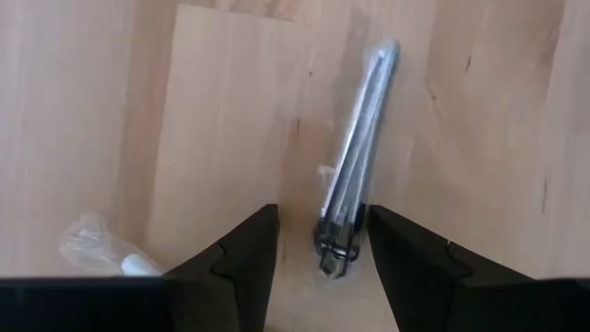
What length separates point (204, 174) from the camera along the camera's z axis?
0.109 m

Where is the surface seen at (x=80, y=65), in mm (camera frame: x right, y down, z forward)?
(-78, -37, 106)

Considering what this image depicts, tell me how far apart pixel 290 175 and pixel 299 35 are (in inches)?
1.99

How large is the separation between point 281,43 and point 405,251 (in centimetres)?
8.0

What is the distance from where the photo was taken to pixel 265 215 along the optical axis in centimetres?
9.6

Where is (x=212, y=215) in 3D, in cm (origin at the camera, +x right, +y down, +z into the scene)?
(-3.1, 1.7, 11.0)

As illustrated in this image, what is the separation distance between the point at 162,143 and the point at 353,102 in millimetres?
71

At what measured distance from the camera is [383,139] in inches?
4.33

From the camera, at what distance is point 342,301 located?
0.371ft

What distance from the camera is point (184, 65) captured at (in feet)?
0.350

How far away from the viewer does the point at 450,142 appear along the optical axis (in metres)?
0.111

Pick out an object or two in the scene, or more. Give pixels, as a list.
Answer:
- clear wrapper [355,138]

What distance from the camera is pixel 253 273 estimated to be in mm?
73

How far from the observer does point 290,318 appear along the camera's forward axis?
0.113 metres

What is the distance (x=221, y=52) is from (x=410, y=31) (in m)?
0.069
